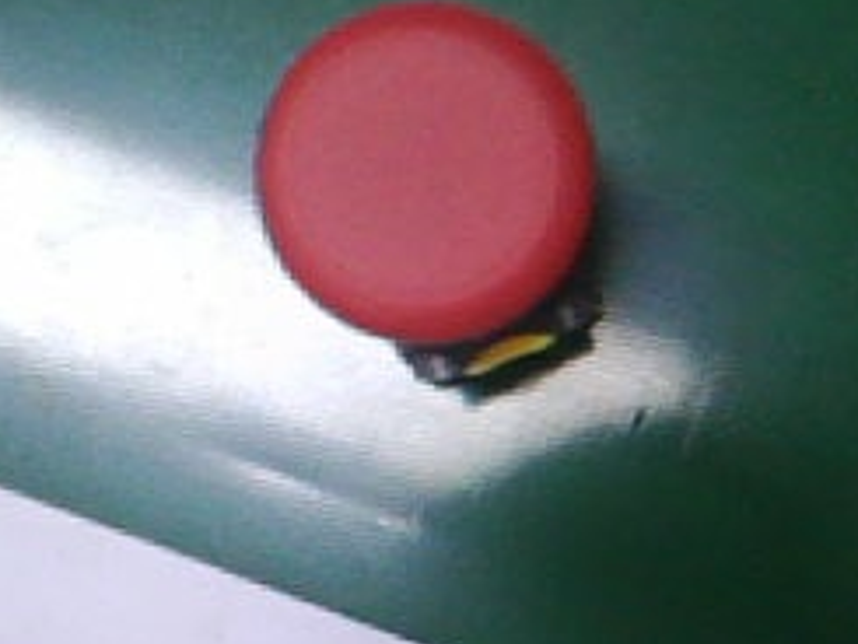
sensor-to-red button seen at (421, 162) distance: 180 mm.
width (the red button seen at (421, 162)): 35 mm.
